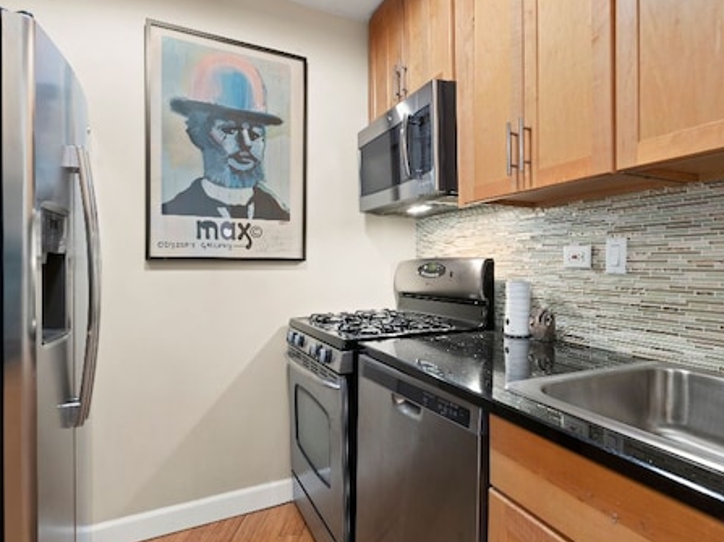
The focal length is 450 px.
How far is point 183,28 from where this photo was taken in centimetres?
213

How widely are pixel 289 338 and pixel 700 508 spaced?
1808 millimetres

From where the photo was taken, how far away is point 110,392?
6.83ft

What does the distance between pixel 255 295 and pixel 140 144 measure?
0.84m

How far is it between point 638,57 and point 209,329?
201 centimetres

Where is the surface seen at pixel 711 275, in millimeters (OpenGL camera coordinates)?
(954, -14, -1132)

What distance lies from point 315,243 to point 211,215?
52 centimetres

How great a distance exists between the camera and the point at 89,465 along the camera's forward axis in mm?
2053

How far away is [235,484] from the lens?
90.6 inches

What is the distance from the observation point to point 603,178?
115cm

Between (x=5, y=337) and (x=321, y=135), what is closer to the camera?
(x=5, y=337)

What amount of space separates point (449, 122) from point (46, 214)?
130 centimetres

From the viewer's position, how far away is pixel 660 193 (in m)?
1.26

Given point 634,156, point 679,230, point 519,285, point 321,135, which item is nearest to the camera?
point 634,156

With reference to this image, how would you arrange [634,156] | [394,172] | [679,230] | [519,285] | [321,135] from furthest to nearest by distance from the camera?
[321,135] > [394,172] > [519,285] > [679,230] > [634,156]

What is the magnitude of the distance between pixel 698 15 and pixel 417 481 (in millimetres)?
1291

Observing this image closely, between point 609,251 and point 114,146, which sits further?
point 114,146

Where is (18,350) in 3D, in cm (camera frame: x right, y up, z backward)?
(-79, -18, -115)

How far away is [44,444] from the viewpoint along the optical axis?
127cm

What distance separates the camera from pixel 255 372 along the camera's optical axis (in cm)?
232

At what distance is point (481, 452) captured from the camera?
40.5 inches

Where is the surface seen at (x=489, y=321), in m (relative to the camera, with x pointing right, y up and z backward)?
(0.55, -0.21, -1.88)

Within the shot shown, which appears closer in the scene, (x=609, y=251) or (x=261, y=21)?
(x=609, y=251)
